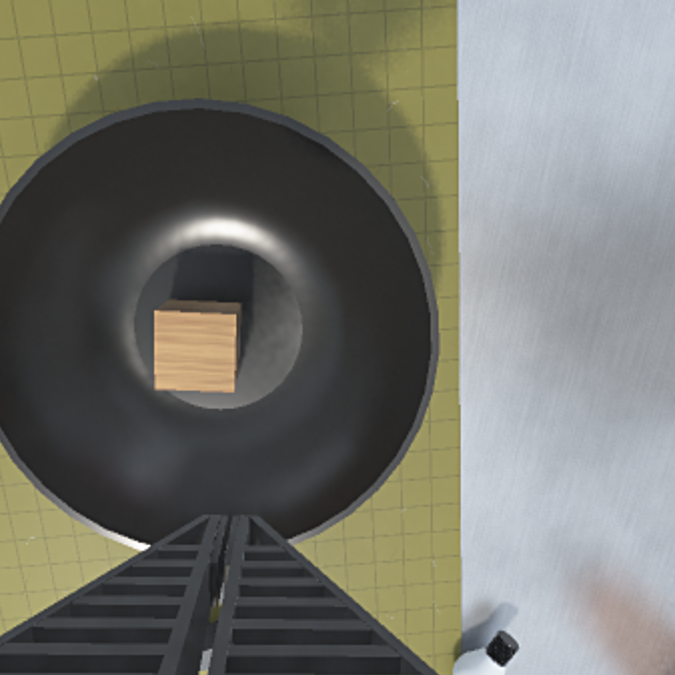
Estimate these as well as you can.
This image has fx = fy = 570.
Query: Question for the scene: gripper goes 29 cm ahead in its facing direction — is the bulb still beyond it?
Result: No.
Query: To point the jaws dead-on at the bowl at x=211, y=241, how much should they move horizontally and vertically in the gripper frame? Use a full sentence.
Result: In the plane normal to the approach direction, the tool must move to align with the bowl by 2.2 cm left and 5.1 cm up.
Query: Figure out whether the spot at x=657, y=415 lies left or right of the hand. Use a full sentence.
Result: Relative to the end effector, the spot at x=657, y=415 falls on the right.
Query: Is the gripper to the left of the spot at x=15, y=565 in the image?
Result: No.
